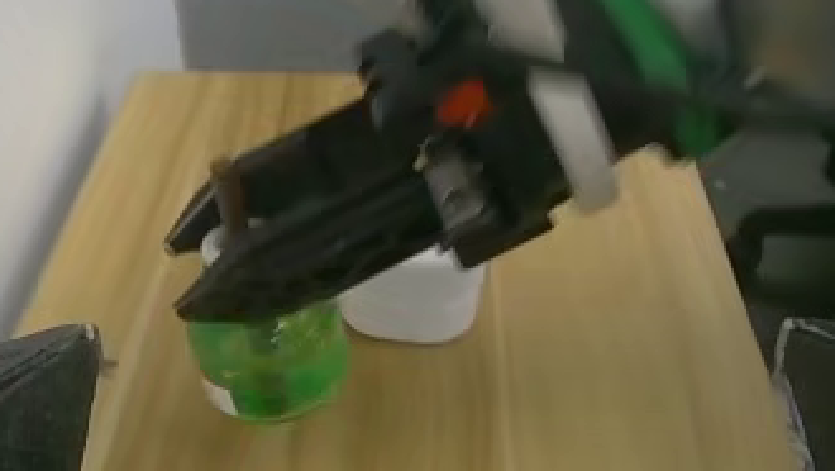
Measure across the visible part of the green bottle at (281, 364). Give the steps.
Actual size ≈ 4.5 cm
Edges: (204, 377), (346, 355)
Size in pixels = √((346 - 204)² + (377 - 355)²) = 144 px
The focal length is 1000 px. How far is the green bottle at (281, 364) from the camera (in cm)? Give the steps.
Depth = focal length × actual size / size in pixels = 1000 × 4.5 / 144 = 31.2 cm
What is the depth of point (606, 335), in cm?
38.7
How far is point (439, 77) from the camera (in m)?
0.229
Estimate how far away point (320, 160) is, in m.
0.264
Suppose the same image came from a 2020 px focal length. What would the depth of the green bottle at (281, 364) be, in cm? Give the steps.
Depth = focal length × actual size / size in pixels = 2020 × 4.5 / 144 = 63.1 cm
